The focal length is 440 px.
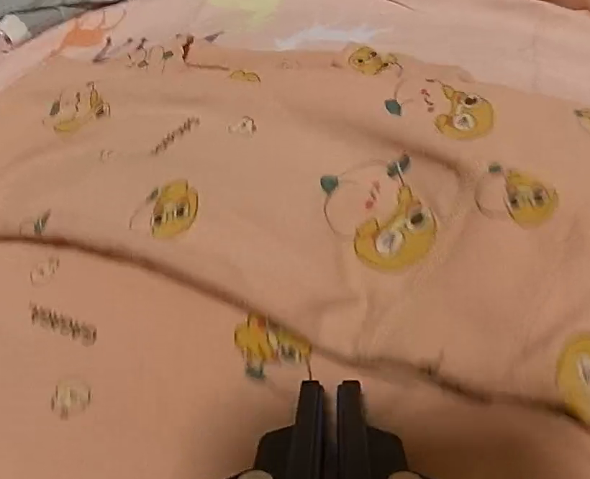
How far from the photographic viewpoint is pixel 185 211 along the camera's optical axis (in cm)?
15.5

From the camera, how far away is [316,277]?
0.432 ft

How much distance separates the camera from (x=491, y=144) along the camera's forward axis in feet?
0.54

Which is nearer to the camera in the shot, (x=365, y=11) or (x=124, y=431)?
(x=124, y=431)

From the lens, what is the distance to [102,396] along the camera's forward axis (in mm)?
111

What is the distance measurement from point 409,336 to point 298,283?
37 millimetres

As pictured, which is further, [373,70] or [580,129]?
[373,70]

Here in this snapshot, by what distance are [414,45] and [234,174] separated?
5.96 inches

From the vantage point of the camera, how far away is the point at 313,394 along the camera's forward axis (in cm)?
10.3

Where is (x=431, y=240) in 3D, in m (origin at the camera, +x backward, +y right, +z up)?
(-0.137, 0.044, 0.000)

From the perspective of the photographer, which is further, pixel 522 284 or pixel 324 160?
pixel 324 160

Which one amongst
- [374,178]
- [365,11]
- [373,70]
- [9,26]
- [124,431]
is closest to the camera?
[124,431]

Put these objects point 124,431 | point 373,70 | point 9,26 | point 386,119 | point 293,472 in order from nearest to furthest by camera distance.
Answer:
point 293,472
point 124,431
point 386,119
point 373,70
point 9,26

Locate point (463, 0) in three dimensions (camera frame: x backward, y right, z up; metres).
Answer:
(-0.270, 0.116, 0.178)

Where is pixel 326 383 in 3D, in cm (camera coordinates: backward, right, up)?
(-10.7, 0.8, -3.6)

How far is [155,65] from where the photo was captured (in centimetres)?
24.3

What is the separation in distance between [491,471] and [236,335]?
0.08m

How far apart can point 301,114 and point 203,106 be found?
0.155ft

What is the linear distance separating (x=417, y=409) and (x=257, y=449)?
0.134ft

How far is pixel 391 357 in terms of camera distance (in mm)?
110

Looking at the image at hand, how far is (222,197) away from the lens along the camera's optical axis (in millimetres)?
160

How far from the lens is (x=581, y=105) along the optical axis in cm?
17.1

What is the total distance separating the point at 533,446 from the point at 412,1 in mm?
296
